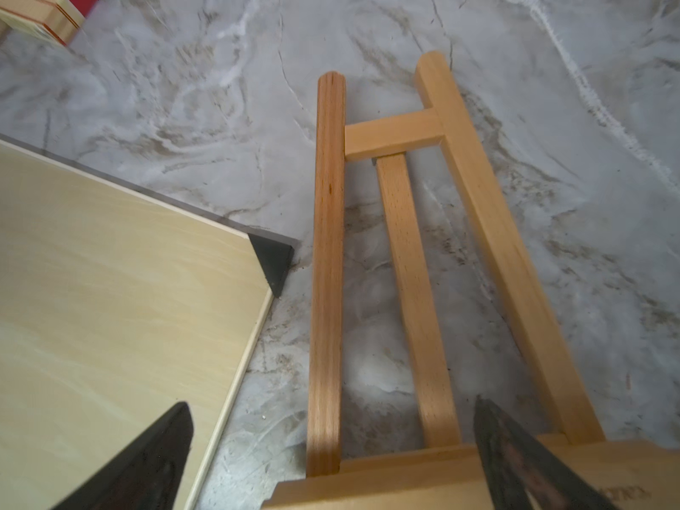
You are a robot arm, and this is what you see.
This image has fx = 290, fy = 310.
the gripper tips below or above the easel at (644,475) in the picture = above
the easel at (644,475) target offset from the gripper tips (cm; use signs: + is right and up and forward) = [+13, -5, +1]
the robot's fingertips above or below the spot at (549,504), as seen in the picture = above
